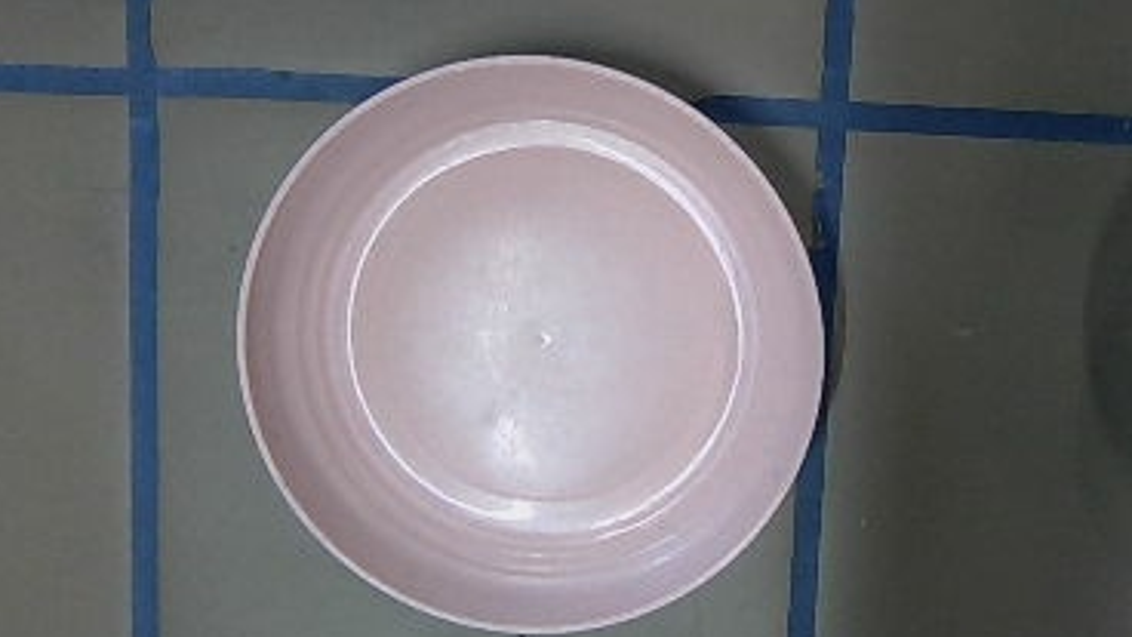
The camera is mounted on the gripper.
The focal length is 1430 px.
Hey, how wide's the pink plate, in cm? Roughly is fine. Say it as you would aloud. Twenty centimetres
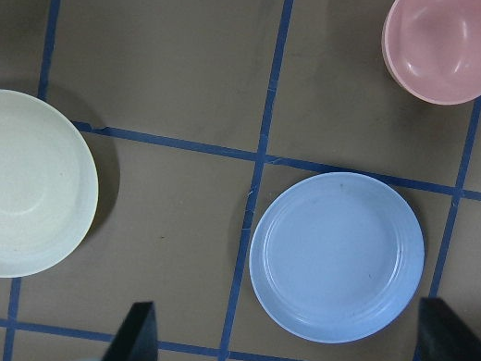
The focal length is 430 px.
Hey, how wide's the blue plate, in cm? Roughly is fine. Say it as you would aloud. Twenty centimetres
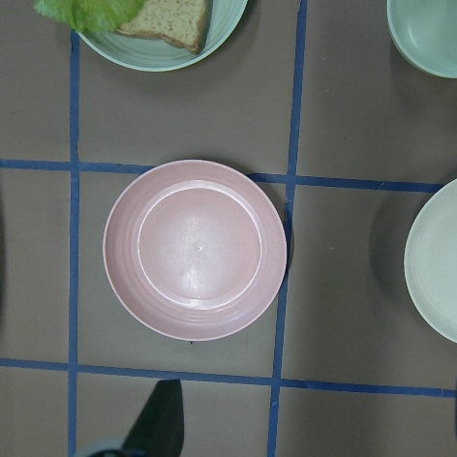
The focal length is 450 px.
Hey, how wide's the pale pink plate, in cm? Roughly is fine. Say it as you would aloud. Twenty centimetres
